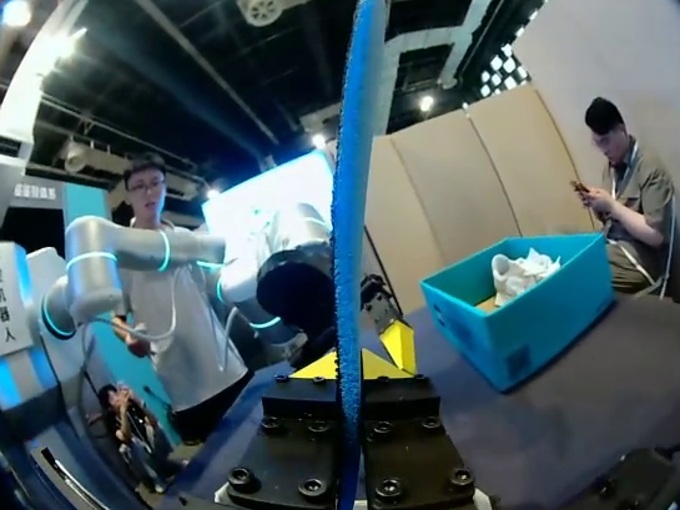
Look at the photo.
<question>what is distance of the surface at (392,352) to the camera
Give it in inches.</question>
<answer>roughly 7.2 inches</answer>
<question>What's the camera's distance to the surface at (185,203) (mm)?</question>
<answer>roughly 5401 millimetres</answer>
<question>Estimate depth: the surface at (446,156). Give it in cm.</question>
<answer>roughly 213.4 centimetres</answer>
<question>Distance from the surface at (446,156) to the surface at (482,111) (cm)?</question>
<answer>roughly 62.7 centimetres</answer>
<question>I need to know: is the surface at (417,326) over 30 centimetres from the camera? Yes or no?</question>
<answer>yes</answer>
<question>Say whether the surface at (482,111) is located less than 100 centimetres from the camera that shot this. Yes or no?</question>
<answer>no</answer>
